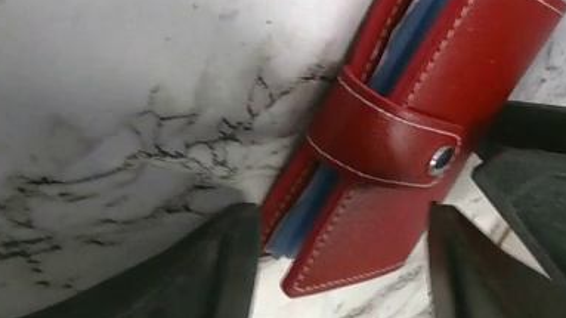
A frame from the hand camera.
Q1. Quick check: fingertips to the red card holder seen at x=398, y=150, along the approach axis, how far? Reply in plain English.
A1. Along the gripper's pointing direction, the red card holder seen at x=398, y=150 lies ahead of the fingertips by 1.0 centimeters.

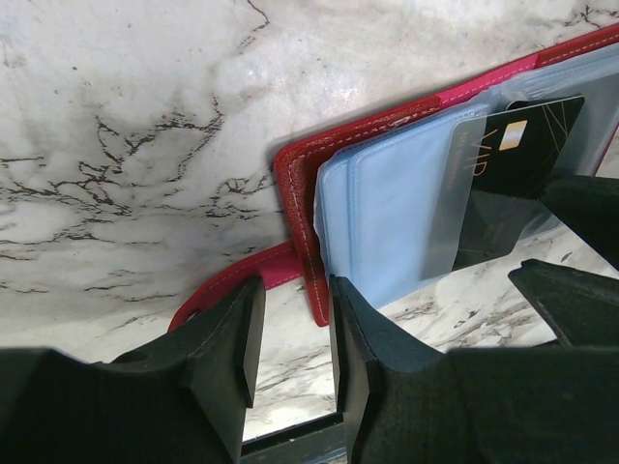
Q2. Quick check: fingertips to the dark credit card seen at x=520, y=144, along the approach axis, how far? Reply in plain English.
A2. Along the gripper's pointing direction, the dark credit card seen at x=520, y=144 lies ahead of the fingertips by 3.5 centimeters.

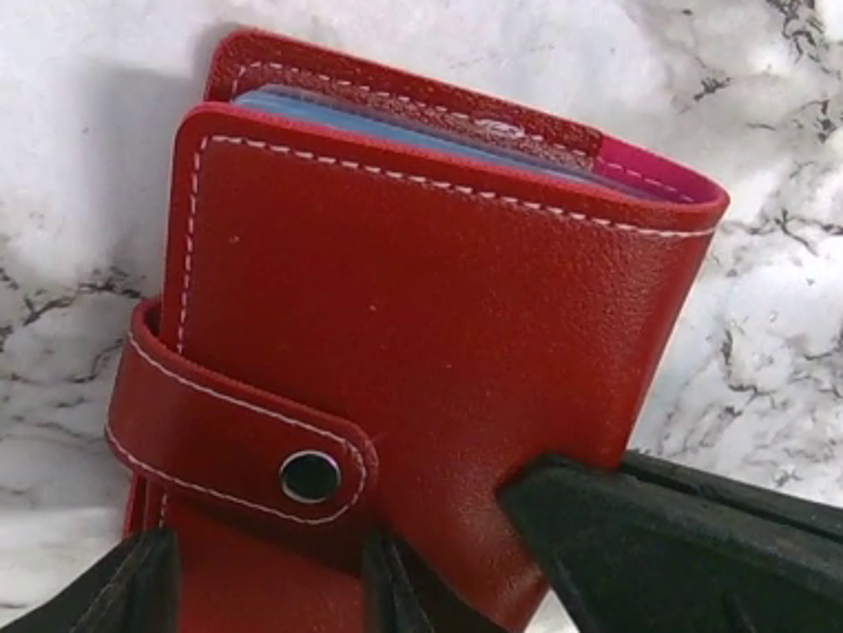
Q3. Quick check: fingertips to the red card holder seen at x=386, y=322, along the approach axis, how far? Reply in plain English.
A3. Along the gripper's pointing direction, the red card holder seen at x=386, y=322 lies ahead of the fingertips by 1.4 centimeters.

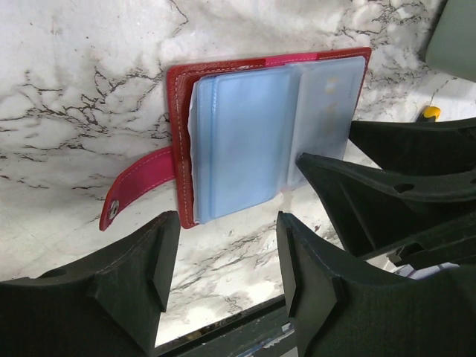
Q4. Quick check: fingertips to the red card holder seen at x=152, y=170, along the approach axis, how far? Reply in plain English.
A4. Along the gripper's pointing direction, the red card holder seen at x=152, y=170 lies ahead of the fingertips by 2.7 centimeters.

